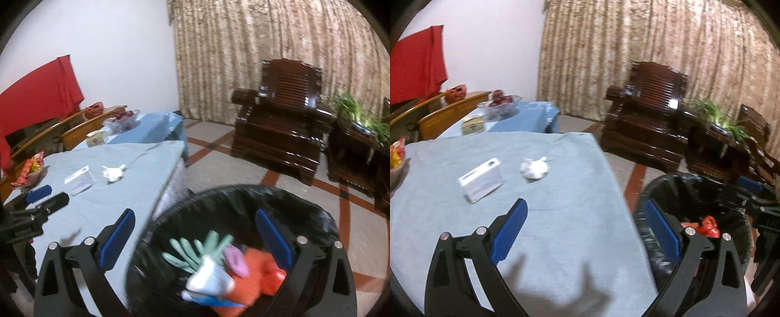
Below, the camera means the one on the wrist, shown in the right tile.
Q1. Could you check which is nearer to the camera, the crumpled white tissue @ 534,168 or the fruit bowl @ 499,107?
A1. The crumpled white tissue

Q2. Would the crumpled white tissue @ 534,168 make it through a 3 centimeters-wide passage?
A2. No

Q3. What depth does the camera see the bin @ 694,190 at?
A3. 34.4 centimeters

Q4. What depth does the camera see the grey-blue table @ 549,219 at?
A4. 25.5 centimeters

